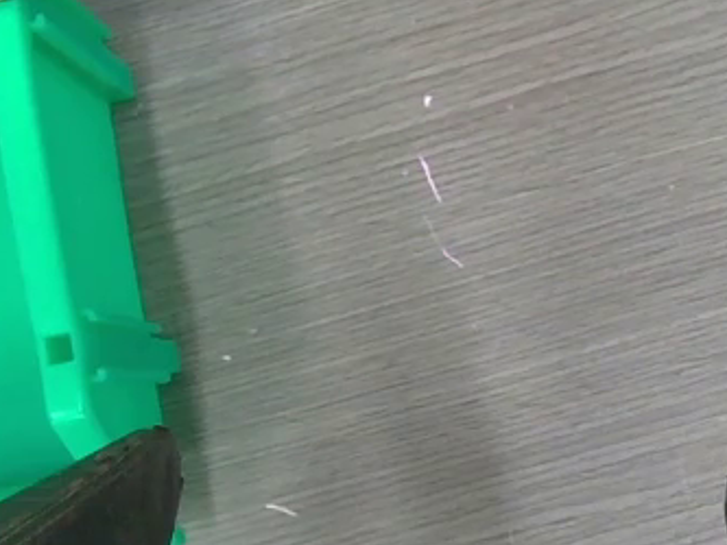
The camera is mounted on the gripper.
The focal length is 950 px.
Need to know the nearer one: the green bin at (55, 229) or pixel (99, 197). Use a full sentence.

Measured from the camera, the closer of the green bin at (55, 229) and pixel (99, 197) is the green bin at (55, 229).

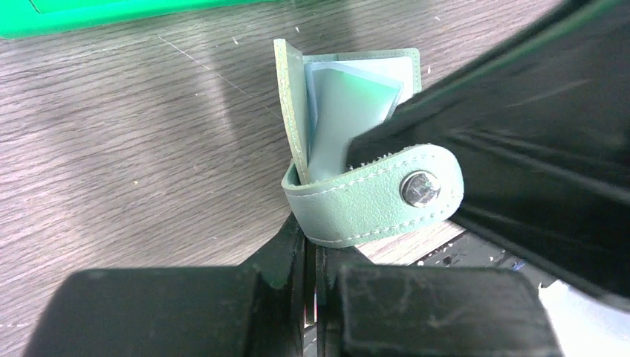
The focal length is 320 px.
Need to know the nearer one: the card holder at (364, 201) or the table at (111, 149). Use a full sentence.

Measured from the camera, the closer of the card holder at (364, 201) and the table at (111, 149) is the card holder.

